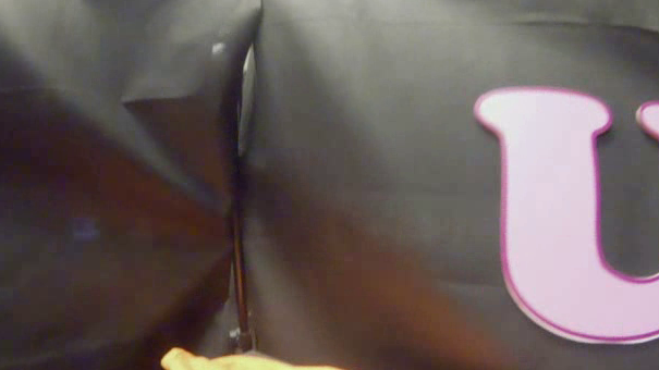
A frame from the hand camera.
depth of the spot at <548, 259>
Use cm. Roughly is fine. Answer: 29
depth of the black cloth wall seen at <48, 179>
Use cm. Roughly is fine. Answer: 32
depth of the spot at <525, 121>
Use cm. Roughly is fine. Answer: 32
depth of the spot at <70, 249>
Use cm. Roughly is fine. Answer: 33
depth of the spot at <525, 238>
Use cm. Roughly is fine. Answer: 31
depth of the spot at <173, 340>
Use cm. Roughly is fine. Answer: 42
